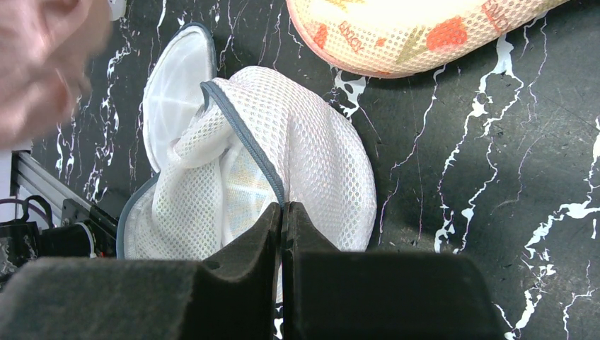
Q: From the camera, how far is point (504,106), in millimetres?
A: 191 mm.
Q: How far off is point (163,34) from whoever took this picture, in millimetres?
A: 358 mm.
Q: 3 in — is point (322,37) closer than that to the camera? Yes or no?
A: No.
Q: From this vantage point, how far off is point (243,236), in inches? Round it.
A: 4 in.
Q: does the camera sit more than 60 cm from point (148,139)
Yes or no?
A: No.
